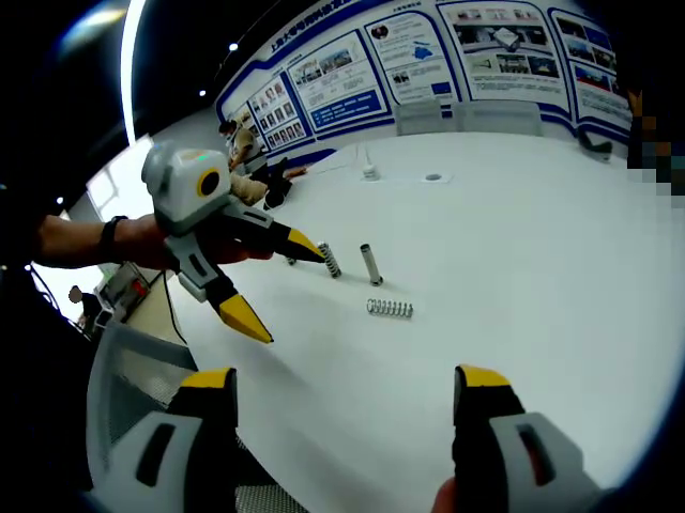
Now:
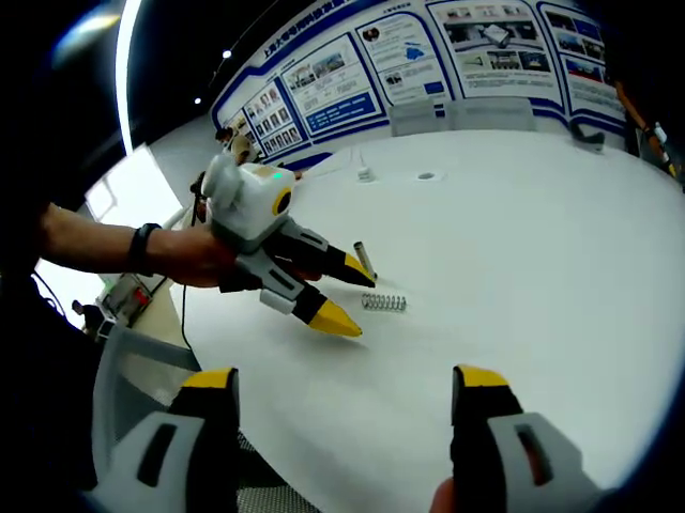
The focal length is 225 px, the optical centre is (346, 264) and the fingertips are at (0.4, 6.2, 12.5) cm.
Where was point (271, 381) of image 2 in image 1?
[269, 382]
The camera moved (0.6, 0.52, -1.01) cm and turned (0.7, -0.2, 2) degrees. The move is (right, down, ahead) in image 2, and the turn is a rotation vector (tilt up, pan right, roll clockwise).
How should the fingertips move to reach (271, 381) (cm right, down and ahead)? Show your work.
Match in image 1: (269, 382)
Lens distortion: too large to triangulate
Depth by eye: about 22.7 cm
Right of the camera: about -8.8 cm
Down from the camera: about 13.6 cm
Offset = (right, down, depth) - fingertips = (-8.8, 13.6, 22.7) - (0.4, 6.2, 12.5) = (-9.2, 7.4, 10.2) cm
Would the fingertips close on that exact spot? no
